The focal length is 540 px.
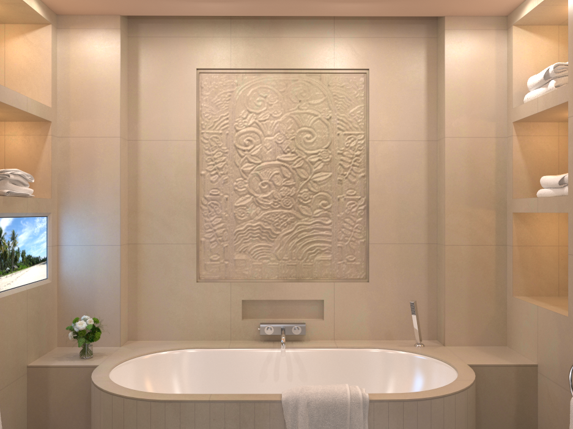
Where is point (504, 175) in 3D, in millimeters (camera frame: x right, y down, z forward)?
(1296, -234, 3226)

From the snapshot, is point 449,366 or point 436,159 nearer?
point 449,366

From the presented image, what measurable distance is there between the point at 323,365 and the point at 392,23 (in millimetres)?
2125

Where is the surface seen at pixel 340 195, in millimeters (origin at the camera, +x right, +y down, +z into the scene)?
(336, -120, 3391)

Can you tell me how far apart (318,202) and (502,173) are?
111 centimetres

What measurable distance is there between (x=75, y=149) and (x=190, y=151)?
670 mm

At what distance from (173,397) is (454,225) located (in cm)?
188

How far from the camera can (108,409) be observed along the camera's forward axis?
2.41 metres

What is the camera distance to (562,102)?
2.60 meters

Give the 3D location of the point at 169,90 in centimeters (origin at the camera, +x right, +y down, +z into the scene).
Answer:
(-73, -77, 335)

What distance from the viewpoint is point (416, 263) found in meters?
3.37

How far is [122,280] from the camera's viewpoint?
3238 millimetres

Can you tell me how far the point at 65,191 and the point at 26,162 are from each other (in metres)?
0.26

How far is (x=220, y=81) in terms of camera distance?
3375 millimetres

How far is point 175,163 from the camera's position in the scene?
335 centimetres

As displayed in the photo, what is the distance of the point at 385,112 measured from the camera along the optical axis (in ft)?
11.0

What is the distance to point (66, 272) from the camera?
3194 millimetres

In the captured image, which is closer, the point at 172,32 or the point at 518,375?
the point at 518,375

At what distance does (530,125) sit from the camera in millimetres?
3149

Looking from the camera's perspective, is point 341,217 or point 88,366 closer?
point 88,366

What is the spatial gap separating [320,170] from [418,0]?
111 centimetres
